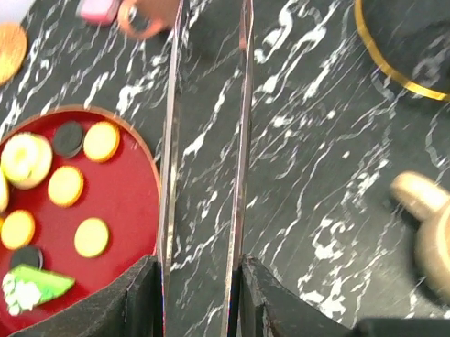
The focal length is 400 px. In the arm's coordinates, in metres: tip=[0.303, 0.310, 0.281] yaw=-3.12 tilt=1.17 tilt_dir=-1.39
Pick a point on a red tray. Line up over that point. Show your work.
Red tray: at (118, 199)
Where the gripper would land: (299, 301)
Gap right in the image ≈ -0.207 m
Gap up in the image ≈ 0.126 m
Image right, in the arm's axes = (cos(yaw), sin(yaw)) = (cos(-3.12), sin(-3.12)) = (-1.000, -0.022)
Image up, in the arm's axes = (-sin(yaw), cos(yaw)) = (0.022, -1.000)
Move = gap right × image right + gap up × image up = -0.207 × (-1.000, -0.022) + 0.126 × (0.022, -1.000) = (0.210, -0.121) m
Target = tip + move = (0.303, 0.310) + (0.210, -0.121) = (0.513, 0.189) m
Length of the move = √(0.210² + (-0.121)²) = 0.242 m
Lined up to begin with (within 0.02 m)? 0.242 ≥ 0.02, so no
